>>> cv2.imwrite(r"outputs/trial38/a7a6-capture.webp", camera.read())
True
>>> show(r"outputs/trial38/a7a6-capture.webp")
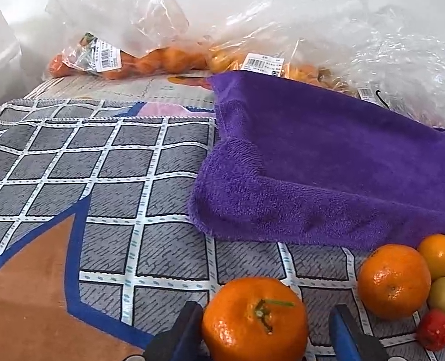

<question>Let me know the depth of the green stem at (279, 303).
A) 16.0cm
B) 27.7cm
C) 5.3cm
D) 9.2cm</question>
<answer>D</answer>
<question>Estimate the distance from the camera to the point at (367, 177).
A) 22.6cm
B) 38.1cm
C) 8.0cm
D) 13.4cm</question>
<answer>A</answer>
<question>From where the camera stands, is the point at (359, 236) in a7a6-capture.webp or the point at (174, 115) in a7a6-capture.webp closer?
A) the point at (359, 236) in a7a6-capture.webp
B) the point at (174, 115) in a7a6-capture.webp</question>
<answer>A</answer>
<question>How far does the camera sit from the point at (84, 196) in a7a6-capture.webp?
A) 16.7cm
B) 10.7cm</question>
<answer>A</answer>
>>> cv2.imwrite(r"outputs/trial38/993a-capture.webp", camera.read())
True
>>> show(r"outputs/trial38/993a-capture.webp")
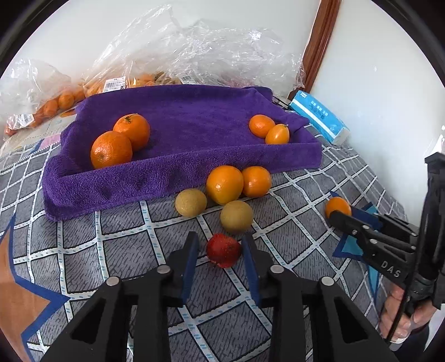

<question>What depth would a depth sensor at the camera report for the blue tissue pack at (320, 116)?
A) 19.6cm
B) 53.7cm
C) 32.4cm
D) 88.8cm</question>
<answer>C</answer>
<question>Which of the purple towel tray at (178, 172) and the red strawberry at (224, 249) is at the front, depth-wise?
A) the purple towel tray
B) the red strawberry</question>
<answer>B</answer>
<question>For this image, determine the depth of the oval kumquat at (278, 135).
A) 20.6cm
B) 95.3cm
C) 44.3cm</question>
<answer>A</answer>
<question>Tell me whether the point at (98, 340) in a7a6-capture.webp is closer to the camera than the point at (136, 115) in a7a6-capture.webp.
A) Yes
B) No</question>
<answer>A</answer>
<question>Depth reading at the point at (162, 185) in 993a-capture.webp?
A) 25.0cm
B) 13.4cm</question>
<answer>B</answer>
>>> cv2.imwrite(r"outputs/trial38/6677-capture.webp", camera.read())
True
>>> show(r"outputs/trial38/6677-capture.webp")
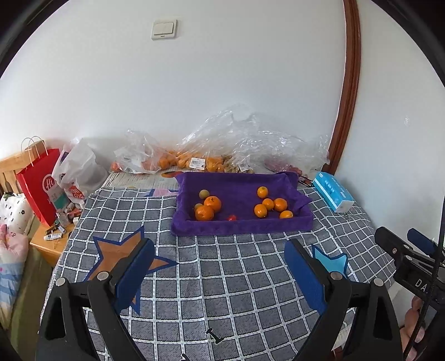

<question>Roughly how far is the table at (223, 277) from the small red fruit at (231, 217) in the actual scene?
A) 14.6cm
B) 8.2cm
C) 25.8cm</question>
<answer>A</answer>
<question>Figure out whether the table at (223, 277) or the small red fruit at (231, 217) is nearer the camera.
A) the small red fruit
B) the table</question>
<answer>B</answer>
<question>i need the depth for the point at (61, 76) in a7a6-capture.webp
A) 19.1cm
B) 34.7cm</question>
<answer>B</answer>
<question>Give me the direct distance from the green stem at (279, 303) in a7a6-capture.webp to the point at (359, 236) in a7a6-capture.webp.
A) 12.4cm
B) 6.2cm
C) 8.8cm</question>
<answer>C</answer>
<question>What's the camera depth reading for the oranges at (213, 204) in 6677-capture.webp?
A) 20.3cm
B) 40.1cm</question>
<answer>B</answer>
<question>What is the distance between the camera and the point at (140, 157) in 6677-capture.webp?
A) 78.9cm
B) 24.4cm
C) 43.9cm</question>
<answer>C</answer>
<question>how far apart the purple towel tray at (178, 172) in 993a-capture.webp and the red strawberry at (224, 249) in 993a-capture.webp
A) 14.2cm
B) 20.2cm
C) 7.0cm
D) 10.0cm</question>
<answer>C</answer>
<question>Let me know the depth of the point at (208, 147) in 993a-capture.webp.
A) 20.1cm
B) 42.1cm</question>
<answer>A</answer>
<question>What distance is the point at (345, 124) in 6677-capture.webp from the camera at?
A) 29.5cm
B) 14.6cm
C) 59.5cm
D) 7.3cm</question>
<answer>C</answer>
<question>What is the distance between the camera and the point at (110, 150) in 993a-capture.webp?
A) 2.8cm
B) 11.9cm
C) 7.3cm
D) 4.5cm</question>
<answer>B</answer>
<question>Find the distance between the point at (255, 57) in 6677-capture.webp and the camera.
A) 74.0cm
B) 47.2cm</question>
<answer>B</answer>
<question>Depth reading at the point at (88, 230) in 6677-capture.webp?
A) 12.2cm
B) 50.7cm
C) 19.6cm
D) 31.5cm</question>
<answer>D</answer>
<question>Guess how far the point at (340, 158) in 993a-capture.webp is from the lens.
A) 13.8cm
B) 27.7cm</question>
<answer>B</answer>
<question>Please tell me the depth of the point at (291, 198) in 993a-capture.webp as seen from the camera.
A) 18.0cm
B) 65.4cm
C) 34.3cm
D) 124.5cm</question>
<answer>A</answer>
